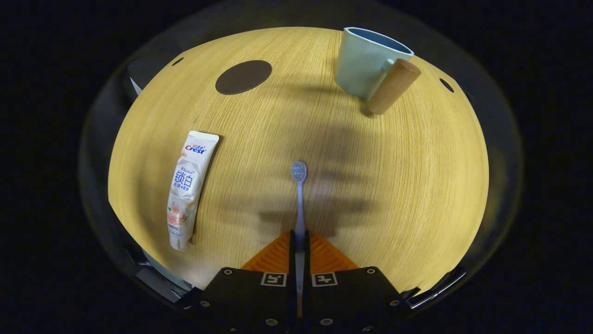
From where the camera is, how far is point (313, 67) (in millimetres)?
168

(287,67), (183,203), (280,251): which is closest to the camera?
(280,251)

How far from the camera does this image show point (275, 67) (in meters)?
0.17

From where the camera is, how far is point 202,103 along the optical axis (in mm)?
168

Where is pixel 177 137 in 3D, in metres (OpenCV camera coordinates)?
(-0.178, -0.057, 0.161)

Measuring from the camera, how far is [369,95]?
0.15 m

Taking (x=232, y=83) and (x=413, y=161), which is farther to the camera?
(x=232, y=83)

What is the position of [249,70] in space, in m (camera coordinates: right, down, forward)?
(-0.076, -0.180, 0.175)

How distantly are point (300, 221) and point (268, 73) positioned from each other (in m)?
0.23

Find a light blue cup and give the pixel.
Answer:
[363, 60]

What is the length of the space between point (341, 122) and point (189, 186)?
0.599ft

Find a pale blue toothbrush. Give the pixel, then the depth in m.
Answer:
(299, 195), 0.140 m

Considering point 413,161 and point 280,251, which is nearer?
point 280,251

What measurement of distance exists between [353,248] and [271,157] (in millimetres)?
141

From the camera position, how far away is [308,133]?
0.15 m

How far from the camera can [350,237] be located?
0.13 m

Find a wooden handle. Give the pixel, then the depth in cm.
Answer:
(394, 86), 8.3 cm

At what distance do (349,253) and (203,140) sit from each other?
212mm

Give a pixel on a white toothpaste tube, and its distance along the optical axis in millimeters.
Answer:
(187,188), 125 millimeters

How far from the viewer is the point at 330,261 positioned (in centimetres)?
8.4

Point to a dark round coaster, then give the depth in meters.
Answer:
(243, 76), 0.173 meters

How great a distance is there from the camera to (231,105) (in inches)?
6.44
